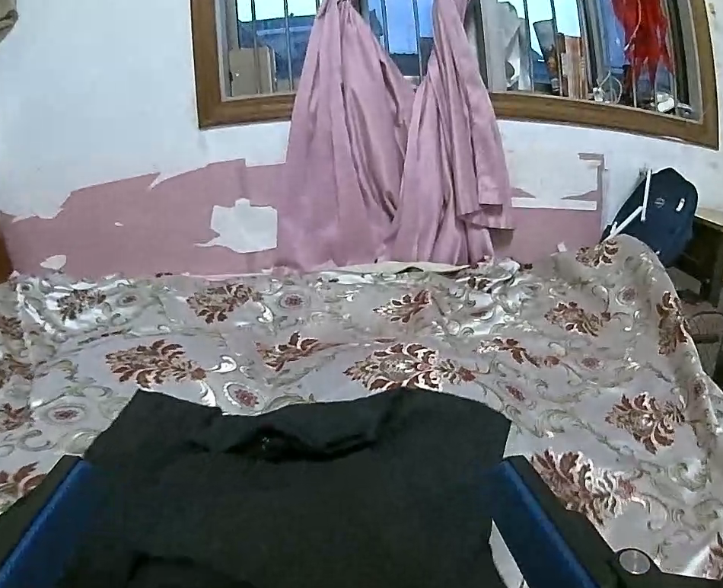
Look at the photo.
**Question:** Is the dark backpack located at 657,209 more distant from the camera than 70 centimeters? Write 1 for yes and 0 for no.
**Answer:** 1

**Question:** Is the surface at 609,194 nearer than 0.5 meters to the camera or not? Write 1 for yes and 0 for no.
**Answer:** 0

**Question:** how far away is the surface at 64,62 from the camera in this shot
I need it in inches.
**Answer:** Around 47.1 inches.

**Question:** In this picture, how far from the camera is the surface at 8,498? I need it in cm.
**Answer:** Close to 38.2 centimeters.

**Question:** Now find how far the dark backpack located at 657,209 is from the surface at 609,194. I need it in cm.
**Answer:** About 20.4 centimeters.

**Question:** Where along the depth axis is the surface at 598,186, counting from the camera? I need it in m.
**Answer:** Estimated at 1.319 meters.

